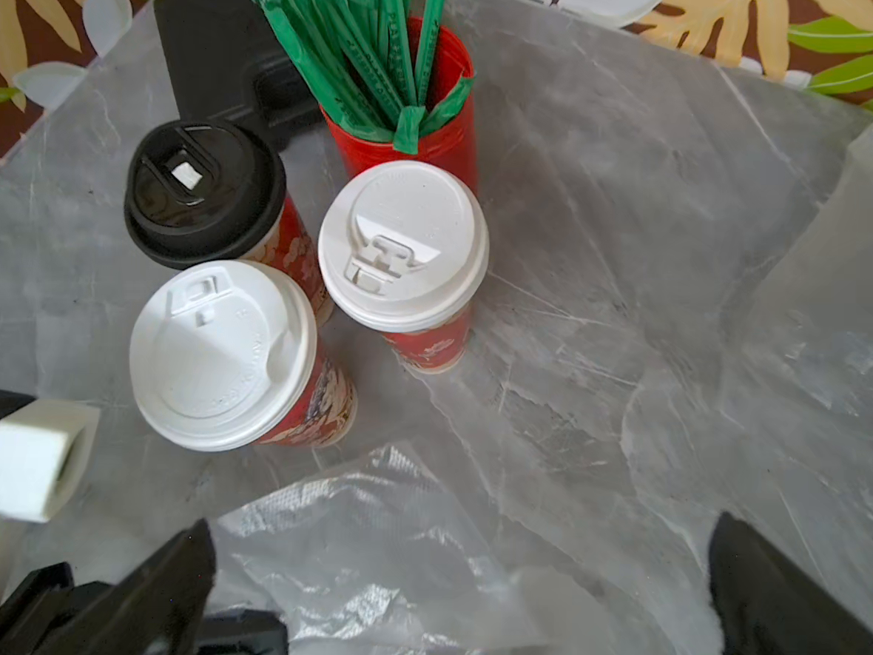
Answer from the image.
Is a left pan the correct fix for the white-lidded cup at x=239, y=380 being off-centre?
Yes
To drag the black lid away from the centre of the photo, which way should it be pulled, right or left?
Left
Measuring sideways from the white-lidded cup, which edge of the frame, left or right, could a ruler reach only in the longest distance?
Right
